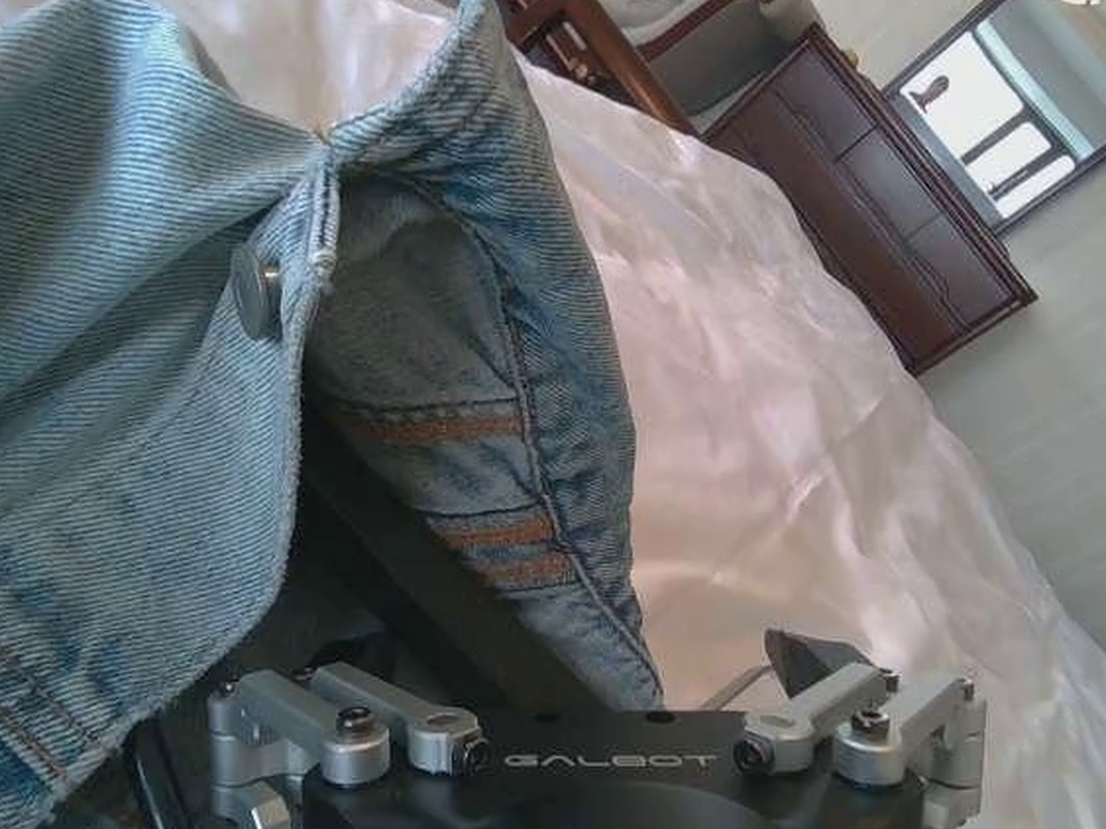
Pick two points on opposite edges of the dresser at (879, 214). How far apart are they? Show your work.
Real size ≈ 113.0 cm
Edges: (760, 79), (982, 331)
Size in pixels = sqrt((982 - 760)^2 + (331 - 79)^2) = 336 px
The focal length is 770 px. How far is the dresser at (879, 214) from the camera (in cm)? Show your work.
Distance from the camera = focal length * real size / size in pixels = 770 * 113.0 / 336 = 259.0 cm
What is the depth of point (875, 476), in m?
0.713
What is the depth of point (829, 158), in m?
2.568
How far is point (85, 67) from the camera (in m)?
0.136
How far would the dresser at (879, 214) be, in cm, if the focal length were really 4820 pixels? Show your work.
Distance from the camera = focal length * real size / size in pixels = 4820 * 113.0 / 336 = 1621.0 cm
